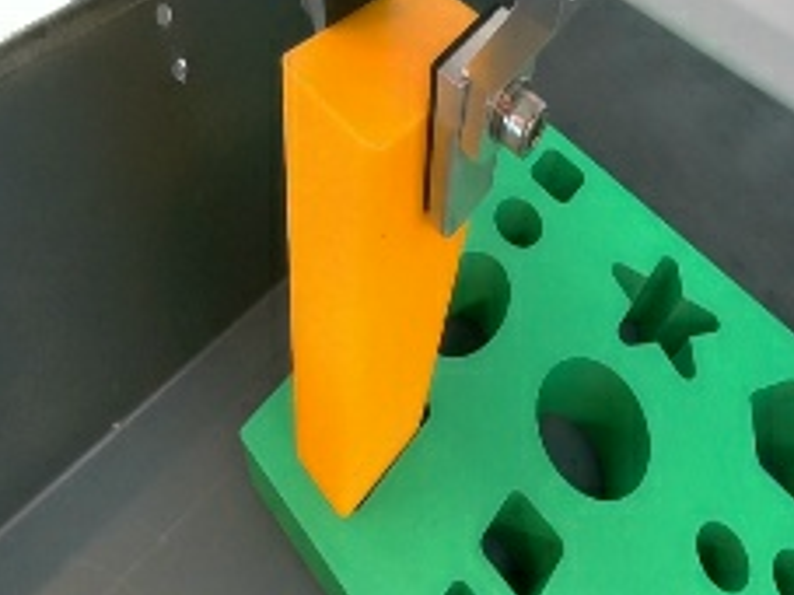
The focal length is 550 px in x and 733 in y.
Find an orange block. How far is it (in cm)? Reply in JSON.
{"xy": [372, 278], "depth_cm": 13.6}
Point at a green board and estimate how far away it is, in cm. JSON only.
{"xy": [550, 523], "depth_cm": 23.1}
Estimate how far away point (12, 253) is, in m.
0.225
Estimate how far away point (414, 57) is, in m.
0.125
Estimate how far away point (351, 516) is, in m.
0.227
